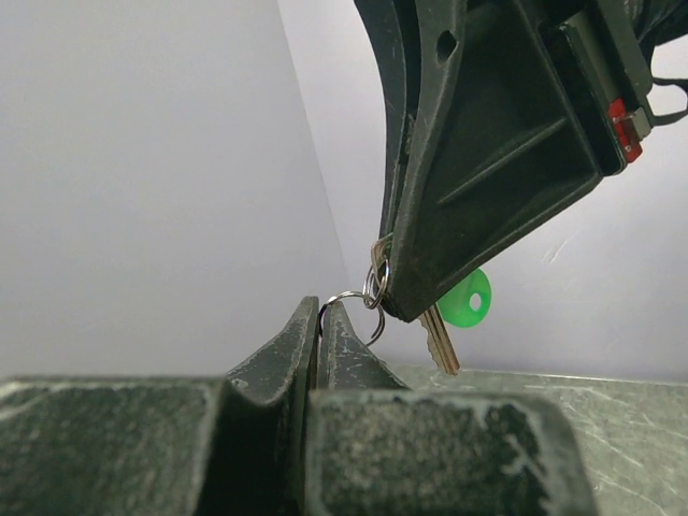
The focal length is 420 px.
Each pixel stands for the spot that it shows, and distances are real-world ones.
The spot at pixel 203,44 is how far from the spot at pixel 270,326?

About 0.537 m

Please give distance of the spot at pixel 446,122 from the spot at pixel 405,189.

About 0.024 m

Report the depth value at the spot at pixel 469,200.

About 0.135 m

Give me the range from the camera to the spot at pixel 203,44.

About 0.756 m

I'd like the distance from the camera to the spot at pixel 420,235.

About 0.130 m

